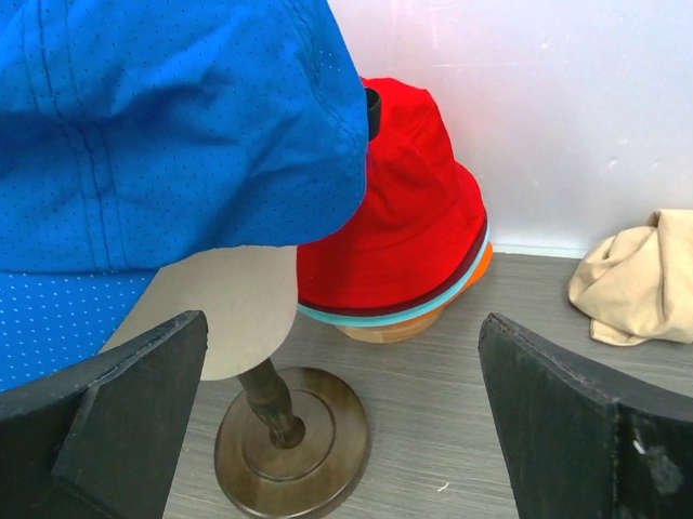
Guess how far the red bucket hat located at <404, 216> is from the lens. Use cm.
39.7 cm

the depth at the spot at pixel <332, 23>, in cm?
17.0 cm

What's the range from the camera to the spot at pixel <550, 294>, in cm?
54.7 cm

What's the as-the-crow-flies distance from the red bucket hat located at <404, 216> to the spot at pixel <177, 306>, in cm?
22.6 cm

